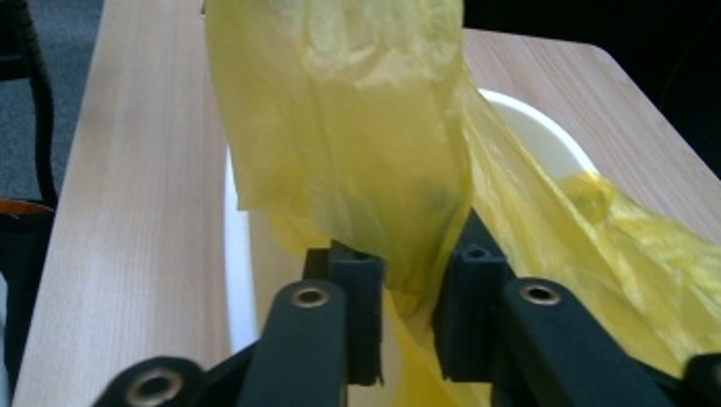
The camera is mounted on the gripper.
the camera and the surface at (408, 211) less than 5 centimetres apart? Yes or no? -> No
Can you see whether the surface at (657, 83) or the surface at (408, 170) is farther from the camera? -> I think the surface at (657, 83).
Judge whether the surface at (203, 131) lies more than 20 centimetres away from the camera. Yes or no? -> Yes
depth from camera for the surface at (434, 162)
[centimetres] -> Approximately 8.4 centimetres.
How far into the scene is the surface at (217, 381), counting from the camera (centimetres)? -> 5.9 centimetres or so.
